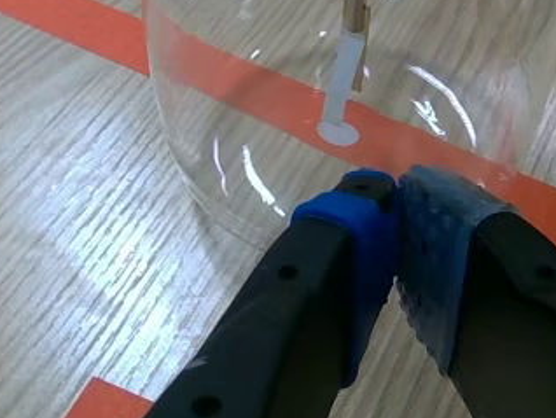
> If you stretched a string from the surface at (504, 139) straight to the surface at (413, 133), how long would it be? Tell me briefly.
Around 2.6 cm.
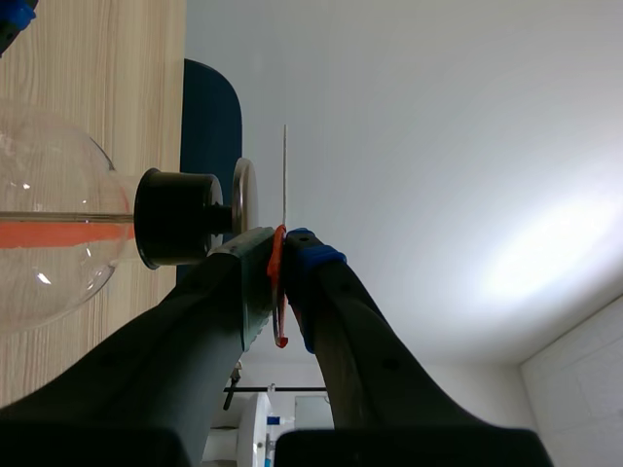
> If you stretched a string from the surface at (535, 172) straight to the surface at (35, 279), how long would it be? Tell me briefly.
Around 134.7 cm.
